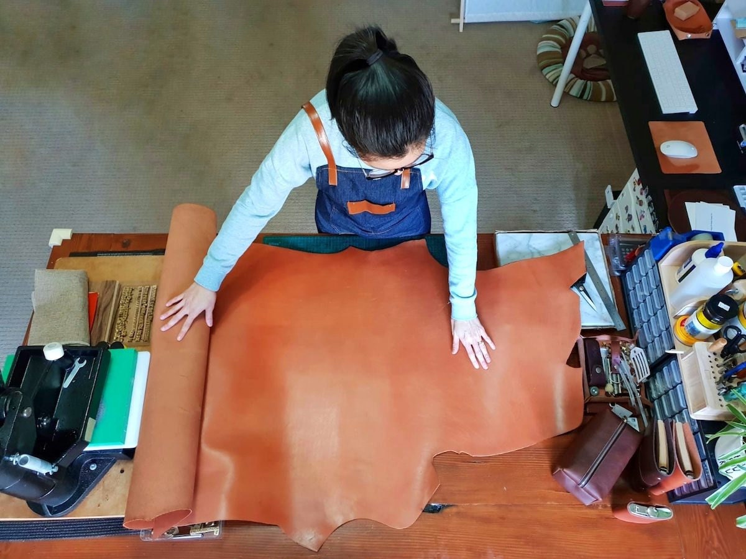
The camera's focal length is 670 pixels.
Query: Can you tell how far the white keyboard is from the camera in centimetres?
Result: About 236 cm.
Query: Depth reading at the green cutting mat near (x=352, y=241) in centimetres?
Result: About 193 cm.
Query: Compute the depth of the sweatshirt sleeve near (x=460, y=223) in camera coordinates. Use centimetres.
Result: About 164 cm.
Query: which of the striped cushion and the metal ruler does the camera see from farther away
Result: The striped cushion.
Query: Please verify whether the lens is less than 80 cm from the leather pouch near (x=598, y=455). Write 1 for yes and 0 for no.
Result: 0
Query: If you measured straight from the metal ruler near (x=599, y=286) to the white keyboard near (x=667, y=73) with a ruler, what would you get in centimetres?
Result: About 102 cm.
Query: What's the depth of pixel (x=509, y=281) in this frame in centimetres?
Result: About 180 cm.
